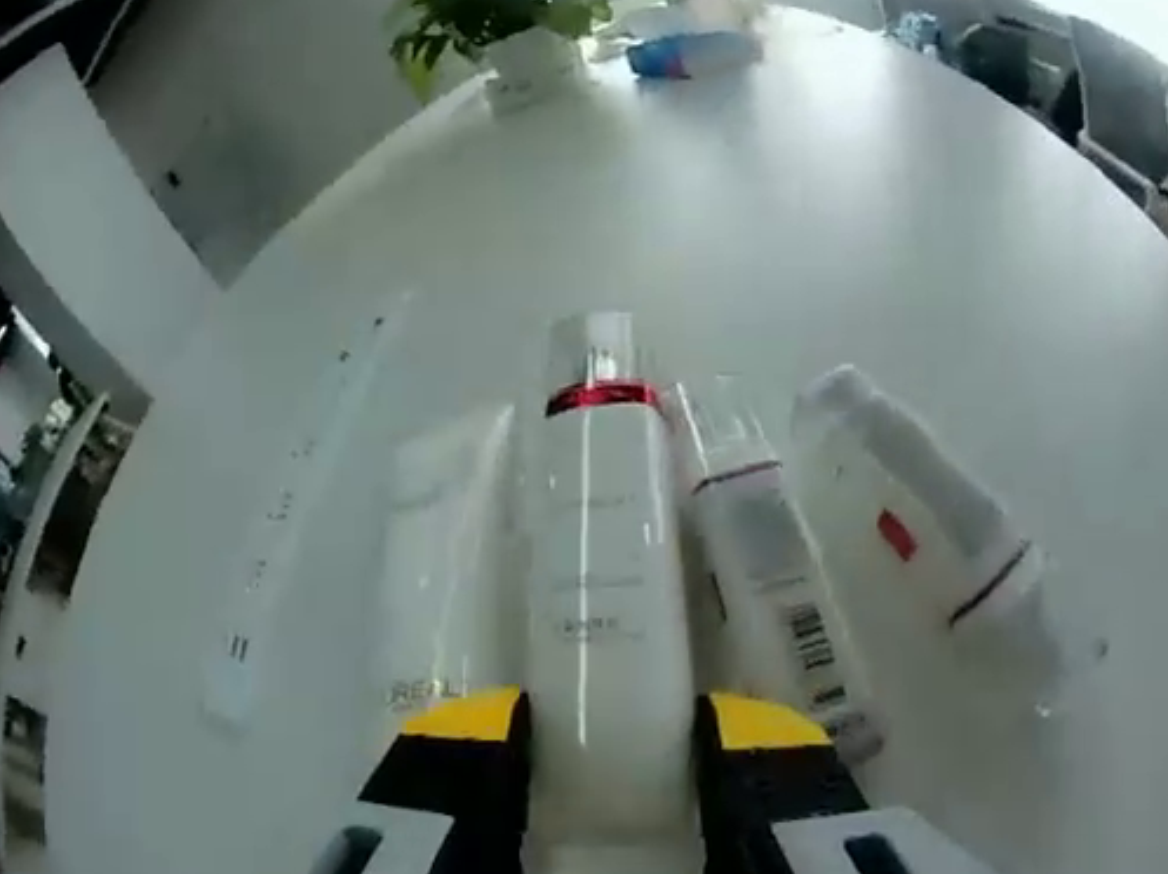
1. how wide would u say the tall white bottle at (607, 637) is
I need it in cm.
around 3.4 cm
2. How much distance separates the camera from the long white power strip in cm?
around 27.5 cm
